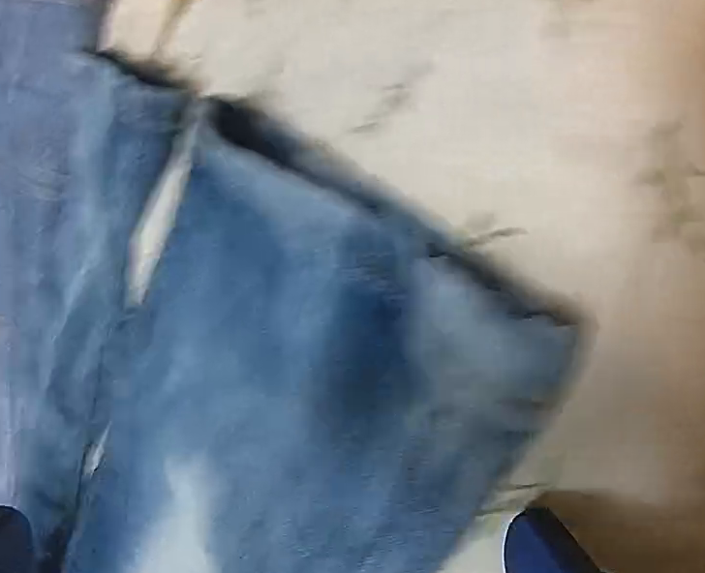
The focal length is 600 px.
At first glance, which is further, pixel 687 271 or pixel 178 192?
pixel 178 192

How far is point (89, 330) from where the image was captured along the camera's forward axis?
11.70 inches

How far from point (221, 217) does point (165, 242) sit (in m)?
0.049

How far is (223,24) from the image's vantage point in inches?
9.26

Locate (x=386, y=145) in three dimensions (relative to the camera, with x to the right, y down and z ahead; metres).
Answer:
(0.009, -0.035, 0.145)

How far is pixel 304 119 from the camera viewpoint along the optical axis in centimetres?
17.4

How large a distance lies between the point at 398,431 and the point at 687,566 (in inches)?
2.76

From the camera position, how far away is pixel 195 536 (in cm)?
19.6

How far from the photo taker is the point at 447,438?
12.1cm

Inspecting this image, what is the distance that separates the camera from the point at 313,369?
15.5 cm

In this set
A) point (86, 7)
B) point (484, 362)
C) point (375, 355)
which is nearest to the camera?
point (484, 362)

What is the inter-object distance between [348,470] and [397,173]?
7.3 cm

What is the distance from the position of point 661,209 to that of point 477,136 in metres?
0.044

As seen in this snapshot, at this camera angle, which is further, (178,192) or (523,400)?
(178,192)

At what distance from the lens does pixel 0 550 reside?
8.3 centimetres

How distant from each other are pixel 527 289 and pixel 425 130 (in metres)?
0.046

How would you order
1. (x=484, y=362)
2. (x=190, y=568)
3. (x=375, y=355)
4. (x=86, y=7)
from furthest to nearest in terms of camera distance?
(x=86, y=7) > (x=190, y=568) > (x=375, y=355) > (x=484, y=362)

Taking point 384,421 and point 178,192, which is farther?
point 178,192

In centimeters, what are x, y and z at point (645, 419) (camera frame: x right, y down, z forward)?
(5.4, 2.2, 9.6)

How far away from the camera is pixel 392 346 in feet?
0.442

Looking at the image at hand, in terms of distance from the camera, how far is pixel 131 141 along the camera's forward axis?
257mm

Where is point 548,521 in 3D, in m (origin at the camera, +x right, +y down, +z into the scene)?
(0.038, 0.043, 0.101)

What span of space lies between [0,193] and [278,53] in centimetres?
35.9
